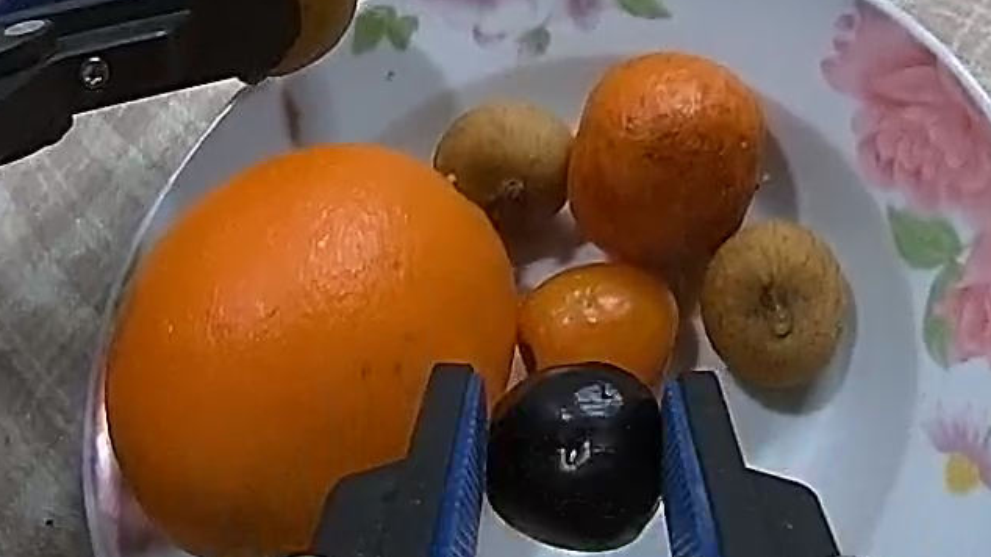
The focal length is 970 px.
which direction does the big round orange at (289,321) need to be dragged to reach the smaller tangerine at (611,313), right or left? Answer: right
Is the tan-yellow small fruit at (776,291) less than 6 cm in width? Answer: yes
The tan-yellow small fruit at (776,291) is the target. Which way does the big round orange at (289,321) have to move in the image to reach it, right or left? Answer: right
